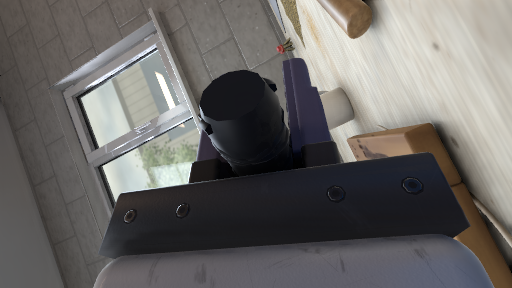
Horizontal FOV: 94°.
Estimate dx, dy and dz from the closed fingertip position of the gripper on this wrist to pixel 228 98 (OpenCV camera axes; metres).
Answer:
(-0.013, 0.015, -0.068)

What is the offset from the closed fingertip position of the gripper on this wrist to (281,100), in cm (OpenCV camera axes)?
(13.6, -21.6, 120.9)

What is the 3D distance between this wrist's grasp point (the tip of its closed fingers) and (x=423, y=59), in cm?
13.8

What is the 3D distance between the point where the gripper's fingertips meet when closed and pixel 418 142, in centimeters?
15.3

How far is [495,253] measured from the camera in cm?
19.0

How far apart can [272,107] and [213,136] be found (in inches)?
0.67

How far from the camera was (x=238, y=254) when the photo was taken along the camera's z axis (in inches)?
2.35

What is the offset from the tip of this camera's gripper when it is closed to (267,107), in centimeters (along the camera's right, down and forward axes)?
(-0.3, 1.7, -6.9)

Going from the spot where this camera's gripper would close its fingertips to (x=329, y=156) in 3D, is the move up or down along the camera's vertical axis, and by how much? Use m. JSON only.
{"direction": "down", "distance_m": 0.030}

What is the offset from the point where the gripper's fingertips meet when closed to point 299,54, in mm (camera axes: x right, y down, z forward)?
(173, -342, 858)

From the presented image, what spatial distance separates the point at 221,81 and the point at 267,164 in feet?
0.090

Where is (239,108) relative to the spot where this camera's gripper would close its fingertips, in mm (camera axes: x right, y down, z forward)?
(-10, 18, -71)

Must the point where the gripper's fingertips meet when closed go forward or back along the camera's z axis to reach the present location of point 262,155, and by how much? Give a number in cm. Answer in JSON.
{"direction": "back", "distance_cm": 6.2}

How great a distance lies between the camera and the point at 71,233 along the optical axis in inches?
66.15

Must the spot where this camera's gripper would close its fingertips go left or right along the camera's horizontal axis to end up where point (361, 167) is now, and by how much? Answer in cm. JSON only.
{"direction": "right", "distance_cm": 2.2}

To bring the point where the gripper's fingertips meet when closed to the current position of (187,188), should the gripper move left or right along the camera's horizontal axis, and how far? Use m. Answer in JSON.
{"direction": "left", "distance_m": 0.027}

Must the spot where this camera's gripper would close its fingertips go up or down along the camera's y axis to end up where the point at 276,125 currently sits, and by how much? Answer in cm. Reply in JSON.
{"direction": "down", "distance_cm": 2.1}

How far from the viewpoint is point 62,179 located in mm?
1698

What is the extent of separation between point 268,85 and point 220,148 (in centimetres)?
2.2

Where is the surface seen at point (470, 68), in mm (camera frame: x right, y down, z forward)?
(127, -45, 142)
